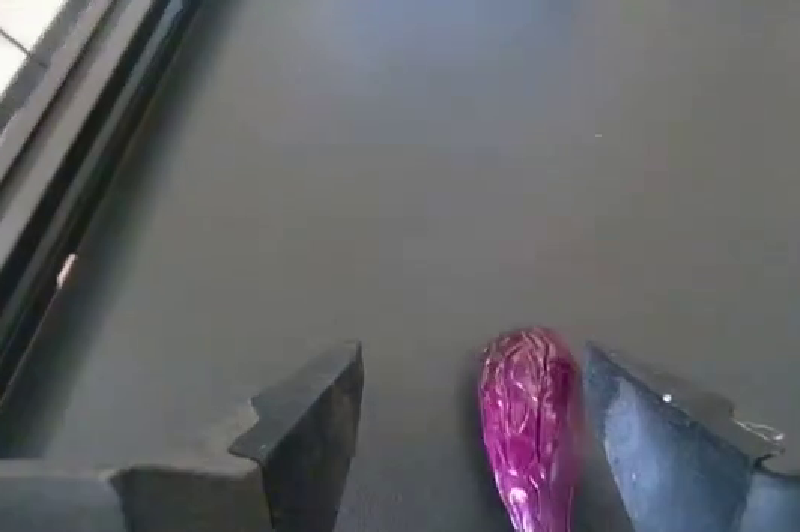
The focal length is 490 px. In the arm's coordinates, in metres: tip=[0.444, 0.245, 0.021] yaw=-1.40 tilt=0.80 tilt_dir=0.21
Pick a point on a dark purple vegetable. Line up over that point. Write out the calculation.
Dark purple vegetable: at (525, 429)
Where the gripper would land: (474, 372)
Offset right in the image ≈ 0.011 m
Offset up in the image ≈ -0.015 m
Image right, in the arm's axes = (cos(yaw), sin(yaw)) = (cos(-1.40), sin(-1.40)) = (0.170, -0.985)
Image up, in the arm's axes = (-sin(yaw), cos(yaw)) = (0.985, 0.170)
Move = offset right · image right + offset up · image up = 0.011 · (0.170, -0.985) + (-0.015) · (0.985, 0.170) = (-0.013, -0.013) m
New position = tip + move = (0.444, 0.245) + (-0.013, -0.013) = (0.431, 0.232) m
Distance to move = √((-0.013)² + (-0.013)²) = 0.018 m
Lined up before moving (within 0.02 m)? 0.018 < 0.02, so yes
